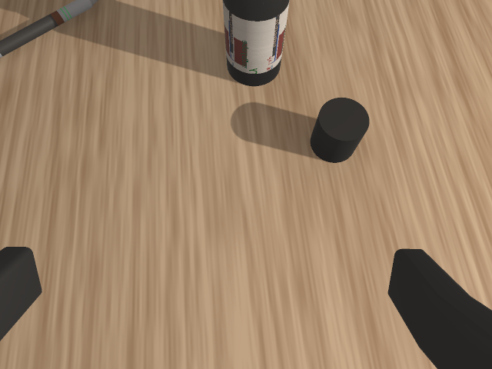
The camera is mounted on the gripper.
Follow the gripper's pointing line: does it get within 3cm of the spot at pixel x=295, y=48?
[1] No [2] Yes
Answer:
1
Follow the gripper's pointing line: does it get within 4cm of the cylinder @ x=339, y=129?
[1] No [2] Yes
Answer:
1
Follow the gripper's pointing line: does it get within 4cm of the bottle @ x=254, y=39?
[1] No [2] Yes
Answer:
1
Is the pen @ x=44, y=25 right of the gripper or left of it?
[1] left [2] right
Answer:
1
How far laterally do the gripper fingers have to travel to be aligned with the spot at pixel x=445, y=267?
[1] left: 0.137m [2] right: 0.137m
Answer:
2
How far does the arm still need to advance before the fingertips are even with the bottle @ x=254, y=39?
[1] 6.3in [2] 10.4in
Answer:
1
